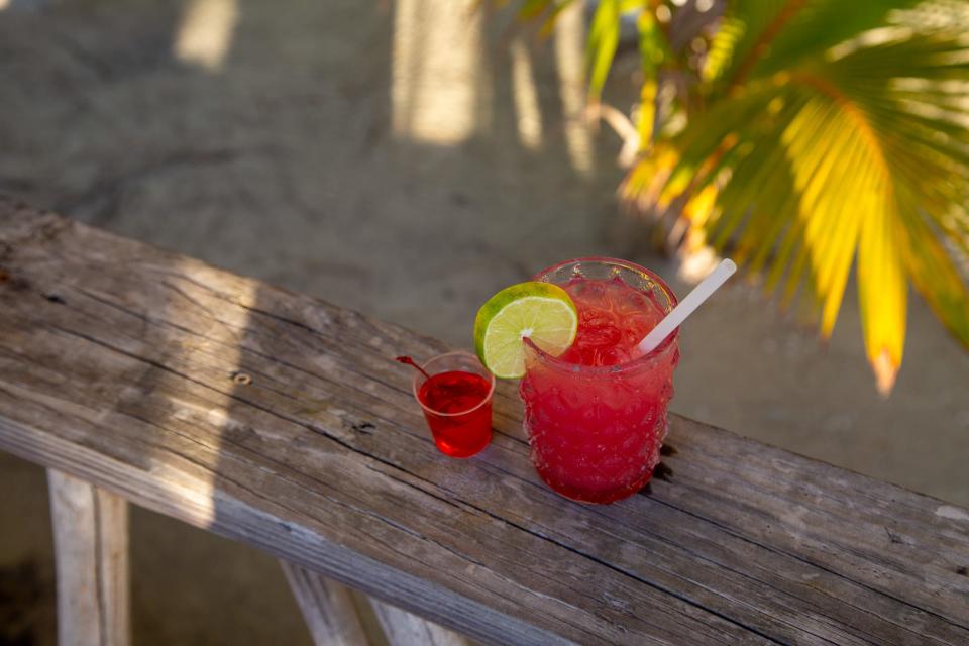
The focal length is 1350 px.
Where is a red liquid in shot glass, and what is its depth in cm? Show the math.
Position in the image: (457, 412)
Opposite edges: (447, 371), (469, 456)
Span in pixels = √((469 - 447)² + (456 - 371)²) = 88 px
Actual span ≈ 5.0 cm
Distance = focal length · actual span / span in pixels = 1350 · 5.0 / 88 = 76.7 cm
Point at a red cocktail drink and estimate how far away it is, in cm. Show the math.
Position in the image: (602, 384)
Opposite edges: (585, 501), (618, 260)
Span in pixels = √((618 - 585)² + (501 - 260)²) = 243 px
Actual span ≈ 12.9 cm
Distance = focal length · actual span / span in pixels = 1350 · 12.9 / 243 = 71.7 cm
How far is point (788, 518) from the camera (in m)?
0.741
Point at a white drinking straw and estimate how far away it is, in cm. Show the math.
Position in the image: (687, 305)
Opposite edges: (640, 351), (733, 261)
Span in pixels = √((733 - 640)² + (351 - 261)²) = 129 px
Actual span ≈ 6.3 cm
Distance = focal length · actual span / span in pixels = 1350 · 6.3 / 129 = 65.9 cm
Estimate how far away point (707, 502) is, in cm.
75.0
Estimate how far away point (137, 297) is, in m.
0.880
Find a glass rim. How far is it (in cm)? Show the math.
Position in the image: (619, 366)
Opposite edges: (532, 350), (675, 296)
Span in pixels = √((675 - 532)² + (350 - 296)²) = 153 px
Actual span ≈ 7.8 cm
Distance = focal length · actual span / span in pixels = 1350 · 7.8 / 153 = 68.8 cm
